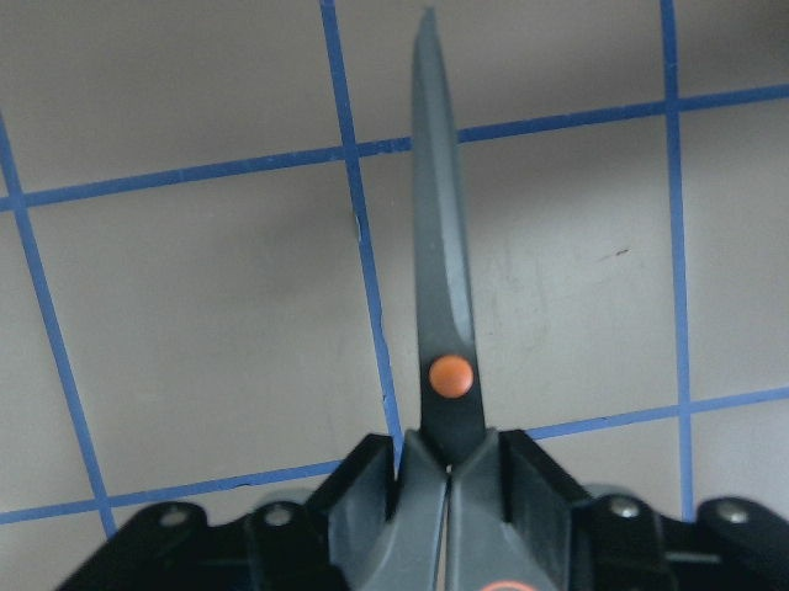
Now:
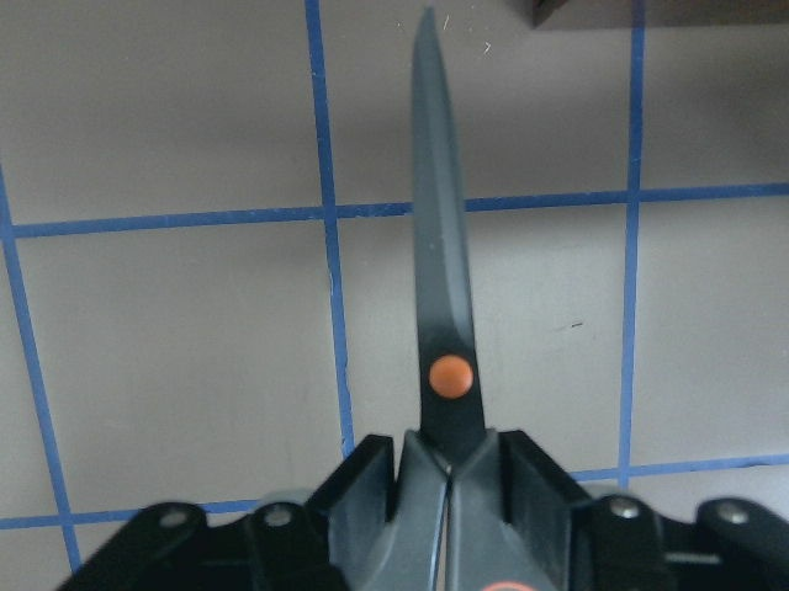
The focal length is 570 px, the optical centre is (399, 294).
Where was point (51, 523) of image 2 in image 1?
[87, 509]
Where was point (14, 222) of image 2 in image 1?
[24, 190]
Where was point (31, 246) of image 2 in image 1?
[44, 214]
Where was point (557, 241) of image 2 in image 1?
[594, 163]
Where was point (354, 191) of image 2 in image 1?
[375, 125]
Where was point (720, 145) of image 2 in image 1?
[760, 45]
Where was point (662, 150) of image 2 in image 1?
[698, 55]
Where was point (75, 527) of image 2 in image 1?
[113, 510]
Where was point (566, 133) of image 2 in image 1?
[594, 45]
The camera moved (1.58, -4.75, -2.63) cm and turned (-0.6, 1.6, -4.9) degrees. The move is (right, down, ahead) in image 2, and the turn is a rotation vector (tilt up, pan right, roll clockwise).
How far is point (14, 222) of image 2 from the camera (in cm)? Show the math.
In image 1: (24, 190)
Lens distortion: small
Corrected for the turn = (24, 190) rotated by (0.6, -1.6, 4.9) degrees = (11, 149)
Shift in y = 149 − 222 = -73 px
Pixels from centre = 149 − 294 = -145 px
Depth = (focal length × move down − pixels from centre × move ahead) / shift = (570 × (-4.75) − (-145) × (-2.63)) / (-73) = (-2707.5 − 381.35) / (-73) = -3088.85 / (-73) = 42.3 cm
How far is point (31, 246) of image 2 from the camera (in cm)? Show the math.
In image 1: (44, 214)
Lens distortion: small
Corrected for the turn = (44, 214) rotated by (0.6, -1.6, 4.9) degrees = (29, 175)
Shift in y = 175 − 246 = -71 px
Pixels from centre = 175 − 294 = -119 px
Depth = (focal length × move down − pixels from centre × move ahead) / shift = (570 × (-4.75) − (-119) × (-2.63)) / (-71) = (-2707.5 − 312.97) / (-71) = -3020.47 / (-71) = 42.5 cm
